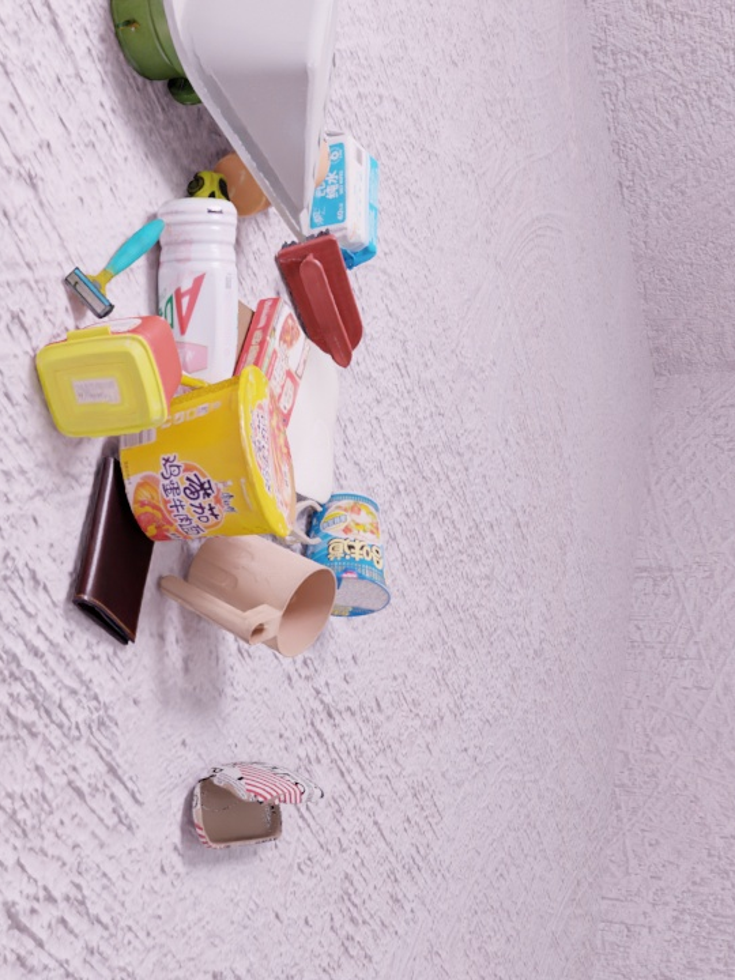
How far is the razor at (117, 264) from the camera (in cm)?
98.8
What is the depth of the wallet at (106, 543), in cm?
98.1
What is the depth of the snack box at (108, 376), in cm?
91.9
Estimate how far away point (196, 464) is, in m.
0.94
